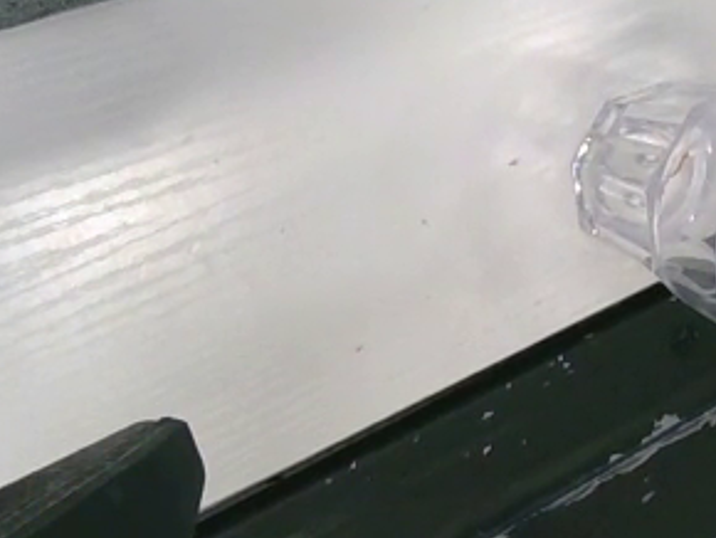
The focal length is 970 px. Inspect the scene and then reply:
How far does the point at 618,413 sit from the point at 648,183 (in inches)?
4.69

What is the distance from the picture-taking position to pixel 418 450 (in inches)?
13.67

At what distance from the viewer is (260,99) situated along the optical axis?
0.294 m

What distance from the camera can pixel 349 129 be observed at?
1.007 feet

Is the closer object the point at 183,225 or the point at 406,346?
the point at 183,225

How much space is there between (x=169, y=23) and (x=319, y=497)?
0.529 ft

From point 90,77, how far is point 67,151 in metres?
0.021

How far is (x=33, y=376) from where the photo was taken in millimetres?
291

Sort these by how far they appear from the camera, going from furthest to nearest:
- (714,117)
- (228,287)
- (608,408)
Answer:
(608,408) > (228,287) > (714,117)

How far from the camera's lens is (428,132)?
0.317m

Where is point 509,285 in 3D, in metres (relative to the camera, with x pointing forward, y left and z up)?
(0.346, -0.055, -0.006)

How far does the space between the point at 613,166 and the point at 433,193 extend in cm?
6.1

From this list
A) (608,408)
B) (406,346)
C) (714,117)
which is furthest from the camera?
(608,408)

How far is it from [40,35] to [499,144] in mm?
144

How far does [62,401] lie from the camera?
0.296 metres

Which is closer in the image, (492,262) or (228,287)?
(228,287)

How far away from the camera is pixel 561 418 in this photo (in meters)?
0.369

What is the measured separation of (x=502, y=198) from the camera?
33.4cm

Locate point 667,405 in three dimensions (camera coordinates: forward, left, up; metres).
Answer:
(0.390, -0.130, -0.057)

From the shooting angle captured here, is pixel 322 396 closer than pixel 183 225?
No

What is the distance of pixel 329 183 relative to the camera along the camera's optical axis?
30.9 cm

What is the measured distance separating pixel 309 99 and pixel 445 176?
0.053m

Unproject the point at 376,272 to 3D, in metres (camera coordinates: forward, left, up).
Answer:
(0.324, -0.007, -0.001)
